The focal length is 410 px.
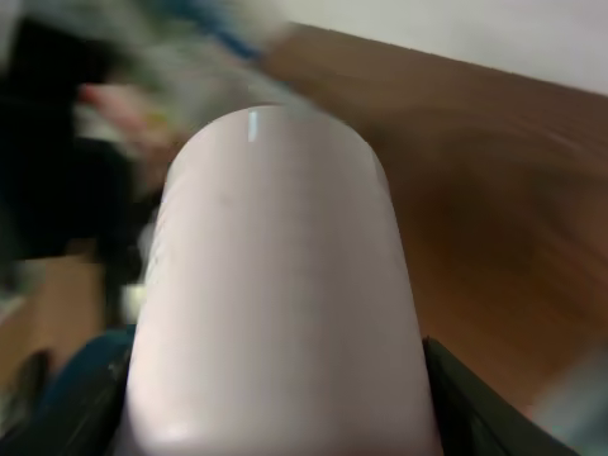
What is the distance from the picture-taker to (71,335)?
0.620 metres

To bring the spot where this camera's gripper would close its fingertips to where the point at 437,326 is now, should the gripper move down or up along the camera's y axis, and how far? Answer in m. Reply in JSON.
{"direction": "down", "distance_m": 0.046}

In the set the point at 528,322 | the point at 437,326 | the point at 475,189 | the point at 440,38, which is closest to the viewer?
the point at 528,322

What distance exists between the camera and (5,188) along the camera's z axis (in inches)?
7.26

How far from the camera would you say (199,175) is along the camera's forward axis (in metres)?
0.093

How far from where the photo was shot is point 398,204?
0.444 m

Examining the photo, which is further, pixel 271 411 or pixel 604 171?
pixel 604 171

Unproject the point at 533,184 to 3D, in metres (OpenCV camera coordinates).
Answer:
(0.203, -0.039, 0.371)

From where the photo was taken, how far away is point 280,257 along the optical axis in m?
0.078

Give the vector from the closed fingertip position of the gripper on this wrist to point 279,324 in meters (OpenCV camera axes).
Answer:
(0.000, -0.018, -0.024)

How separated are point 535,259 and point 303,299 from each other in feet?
1.039

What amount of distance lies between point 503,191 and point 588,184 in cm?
6.4

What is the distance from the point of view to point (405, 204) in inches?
17.27

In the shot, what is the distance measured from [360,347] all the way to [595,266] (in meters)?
0.308

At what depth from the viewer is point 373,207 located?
0.095 meters

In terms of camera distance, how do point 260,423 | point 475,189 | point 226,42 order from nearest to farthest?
point 260,423
point 475,189
point 226,42

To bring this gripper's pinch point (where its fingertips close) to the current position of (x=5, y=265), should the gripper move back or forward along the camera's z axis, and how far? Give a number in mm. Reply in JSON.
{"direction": "forward", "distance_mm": 55}

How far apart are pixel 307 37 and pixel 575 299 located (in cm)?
73.5

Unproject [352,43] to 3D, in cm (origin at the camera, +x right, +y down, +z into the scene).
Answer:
(8.5, -32.4, 72.4)

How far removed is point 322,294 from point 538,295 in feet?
0.976

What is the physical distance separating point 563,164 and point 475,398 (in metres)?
0.364

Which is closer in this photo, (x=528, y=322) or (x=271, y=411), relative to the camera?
(x=271, y=411)

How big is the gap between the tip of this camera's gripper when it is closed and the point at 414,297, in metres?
0.295

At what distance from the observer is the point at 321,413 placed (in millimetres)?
64

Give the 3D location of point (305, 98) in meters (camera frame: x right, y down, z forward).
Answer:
(0.003, -0.220, 0.696)

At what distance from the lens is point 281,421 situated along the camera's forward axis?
62mm

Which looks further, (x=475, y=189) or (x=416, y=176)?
(x=416, y=176)
